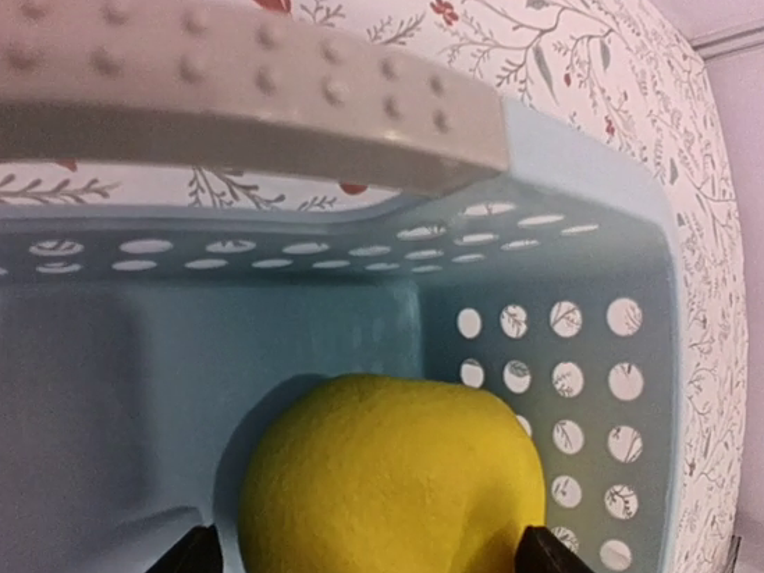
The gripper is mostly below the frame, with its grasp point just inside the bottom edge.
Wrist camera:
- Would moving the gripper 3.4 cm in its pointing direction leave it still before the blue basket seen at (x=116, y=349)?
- nope
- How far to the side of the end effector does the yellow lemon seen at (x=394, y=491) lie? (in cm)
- right: 0.4 cm
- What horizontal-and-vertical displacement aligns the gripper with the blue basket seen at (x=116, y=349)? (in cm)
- left: 5.8 cm and up: 3.7 cm
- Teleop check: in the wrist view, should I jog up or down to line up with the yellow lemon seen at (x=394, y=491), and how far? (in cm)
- up: 2.5 cm
